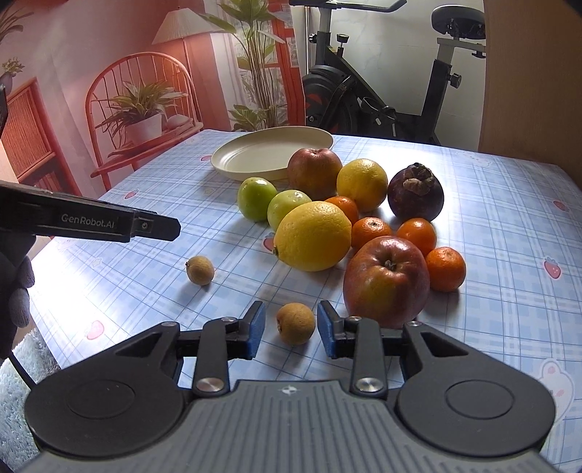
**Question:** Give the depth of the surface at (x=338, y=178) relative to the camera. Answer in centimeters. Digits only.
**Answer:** 27.5

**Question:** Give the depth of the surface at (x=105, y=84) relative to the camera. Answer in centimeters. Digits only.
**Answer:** 64.3

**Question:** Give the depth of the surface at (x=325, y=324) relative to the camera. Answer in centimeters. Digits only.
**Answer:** 10.9

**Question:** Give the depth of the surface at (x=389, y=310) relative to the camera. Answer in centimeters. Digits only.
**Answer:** 14.5

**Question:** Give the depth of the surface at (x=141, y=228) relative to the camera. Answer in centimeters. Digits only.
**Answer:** 16.2

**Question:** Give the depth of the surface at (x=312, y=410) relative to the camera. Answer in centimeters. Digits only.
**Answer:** 4.8

